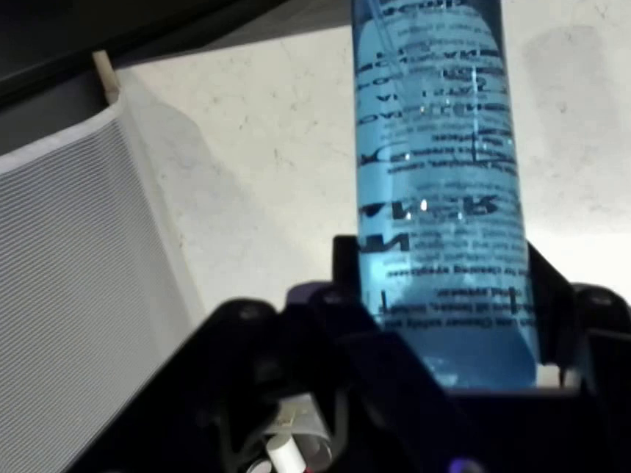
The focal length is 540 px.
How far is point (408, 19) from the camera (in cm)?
14.8
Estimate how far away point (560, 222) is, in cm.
48.7
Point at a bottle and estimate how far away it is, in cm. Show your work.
Position in the image: (441, 231)
Opposite edges: (357, 172), (515, 160)
Apparent span = sqrt((515 - 357)^2 + (172 - 160)^2) = 158 px
Actual span ≈ 4.3 cm
Depth = focal length * actual span / apparent span = 540 * 4.3 / 158 = 14.7 cm
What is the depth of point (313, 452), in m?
0.616
